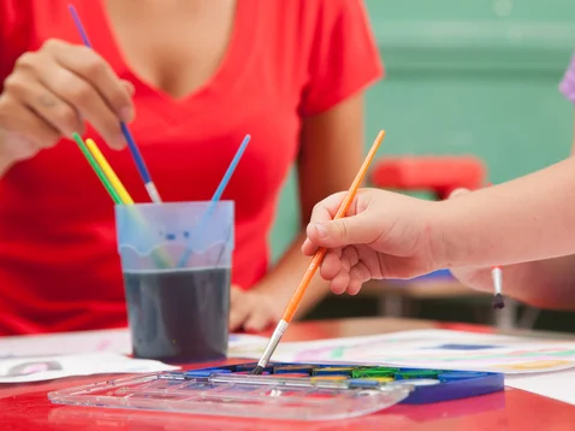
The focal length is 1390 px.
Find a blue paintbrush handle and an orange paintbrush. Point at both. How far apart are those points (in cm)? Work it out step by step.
Blue paintbrush handle: at (123, 127), depth ≈ 98.6 cm
Orange paintbrush: at (313, 265), depth ≈ 85.0 cm
Gap in the image plane ≈ 16.9 cm
Depth gap = 98.6 - 85.0 = 13.6 cm
Straight-line distance = √(gap in the image plane² + depth gap²) = √(16.9² + 13.6²) = 21.7 cm
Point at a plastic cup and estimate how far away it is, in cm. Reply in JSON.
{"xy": [177, 278], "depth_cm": 93.1}
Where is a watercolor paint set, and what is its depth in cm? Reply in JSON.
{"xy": [283, 391], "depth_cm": 74.4}
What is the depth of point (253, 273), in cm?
132.3
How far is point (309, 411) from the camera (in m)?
0.704
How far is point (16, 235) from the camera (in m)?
1.211
